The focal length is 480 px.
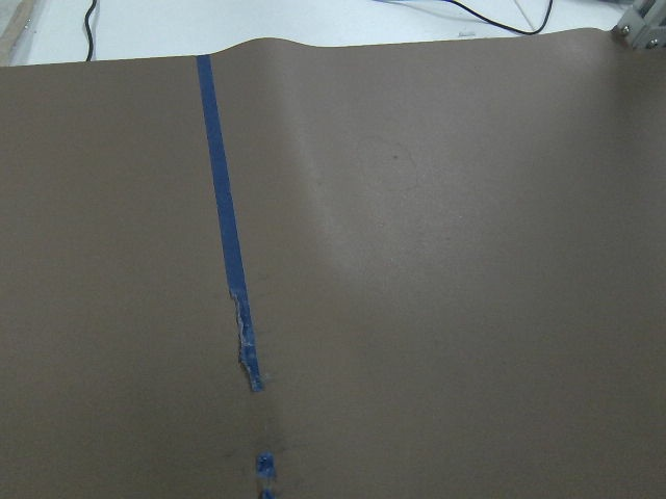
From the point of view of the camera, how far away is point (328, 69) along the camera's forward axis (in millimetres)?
375

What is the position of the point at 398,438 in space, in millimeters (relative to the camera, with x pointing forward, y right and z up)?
(249, 33, -96)

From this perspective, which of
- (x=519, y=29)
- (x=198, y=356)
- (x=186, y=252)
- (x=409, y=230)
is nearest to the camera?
(x=198, y=356)

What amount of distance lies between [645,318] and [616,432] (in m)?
0.079

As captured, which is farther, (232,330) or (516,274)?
(516,274)

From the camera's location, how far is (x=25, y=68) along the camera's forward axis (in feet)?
1.124

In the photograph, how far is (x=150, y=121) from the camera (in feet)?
1.088

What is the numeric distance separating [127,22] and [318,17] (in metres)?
0.215

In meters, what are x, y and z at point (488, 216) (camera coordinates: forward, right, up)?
(0.324, 0.104, 0.024)

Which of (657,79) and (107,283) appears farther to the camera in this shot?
(657,79)

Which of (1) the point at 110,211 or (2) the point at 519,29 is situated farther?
(2) the point at 519,29

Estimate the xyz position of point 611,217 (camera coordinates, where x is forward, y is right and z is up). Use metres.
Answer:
(0.335, 0.193, 0.024)

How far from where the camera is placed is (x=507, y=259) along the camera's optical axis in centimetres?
30.9

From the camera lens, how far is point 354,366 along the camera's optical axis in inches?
10.41

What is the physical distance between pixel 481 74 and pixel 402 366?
25.6 cm

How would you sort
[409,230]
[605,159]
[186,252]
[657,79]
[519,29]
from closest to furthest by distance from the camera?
[186,252]
[409,230]
[605,159]
[657,79]
[519,29]

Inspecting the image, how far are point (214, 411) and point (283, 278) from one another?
8.3 centimetres

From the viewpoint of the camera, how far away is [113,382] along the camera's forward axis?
247 mm

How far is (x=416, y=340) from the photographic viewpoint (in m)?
0.276

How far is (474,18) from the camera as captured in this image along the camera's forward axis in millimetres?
606

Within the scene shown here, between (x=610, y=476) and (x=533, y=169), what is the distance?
0.202m

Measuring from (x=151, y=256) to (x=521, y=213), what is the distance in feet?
0.787

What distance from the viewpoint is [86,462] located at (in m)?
0.228
